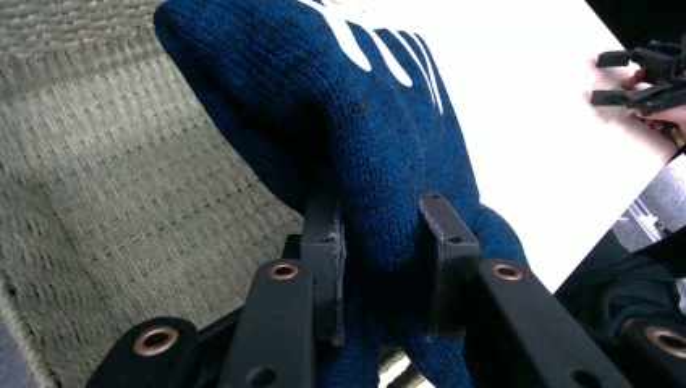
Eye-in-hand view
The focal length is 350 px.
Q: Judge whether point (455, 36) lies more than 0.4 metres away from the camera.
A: Yes
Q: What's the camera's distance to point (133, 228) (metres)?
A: 0.291 metres
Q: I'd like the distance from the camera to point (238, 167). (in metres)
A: 0.333 metres
